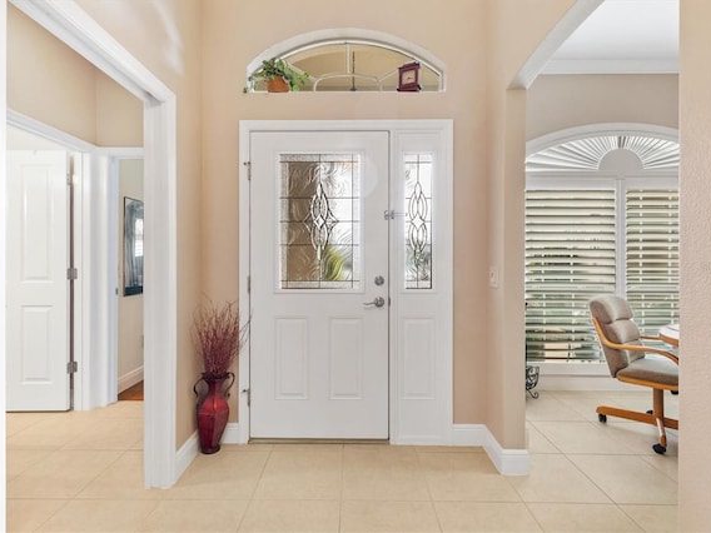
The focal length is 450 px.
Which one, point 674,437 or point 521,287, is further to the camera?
point 674,437

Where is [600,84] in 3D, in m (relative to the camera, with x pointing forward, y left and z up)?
(4.21, -2.26, 1.68)

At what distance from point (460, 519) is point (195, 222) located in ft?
7.47

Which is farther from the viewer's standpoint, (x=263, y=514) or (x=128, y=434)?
(x=128, y=434)

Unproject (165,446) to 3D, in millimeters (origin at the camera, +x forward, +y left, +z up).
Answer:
(2461, 1048, -992)

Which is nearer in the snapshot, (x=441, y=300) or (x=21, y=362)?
(x=441, y=300)

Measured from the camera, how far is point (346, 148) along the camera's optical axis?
9.95ft

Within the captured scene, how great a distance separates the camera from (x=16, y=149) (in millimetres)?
3556

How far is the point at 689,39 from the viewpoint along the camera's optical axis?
3.84ft

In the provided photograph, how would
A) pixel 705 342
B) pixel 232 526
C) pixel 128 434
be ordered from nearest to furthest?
pixel 705 342
pixel 232 526
pixel 128 434

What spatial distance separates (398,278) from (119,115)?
2727 mm

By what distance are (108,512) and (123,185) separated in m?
2.98

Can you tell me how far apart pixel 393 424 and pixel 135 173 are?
343cm

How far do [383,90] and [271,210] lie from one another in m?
1.18

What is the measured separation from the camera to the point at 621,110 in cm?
423

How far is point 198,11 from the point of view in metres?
2.95

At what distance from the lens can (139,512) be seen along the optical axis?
87.1 inches

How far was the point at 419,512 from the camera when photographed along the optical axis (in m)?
2.24

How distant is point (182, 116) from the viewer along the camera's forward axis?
2.67 meters

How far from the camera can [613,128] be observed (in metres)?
4.20

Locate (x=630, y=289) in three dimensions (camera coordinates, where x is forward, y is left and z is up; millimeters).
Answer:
(4350, -2616, -220)

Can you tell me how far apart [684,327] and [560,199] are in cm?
339

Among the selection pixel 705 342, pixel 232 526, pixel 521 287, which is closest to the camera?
pixel 705 342
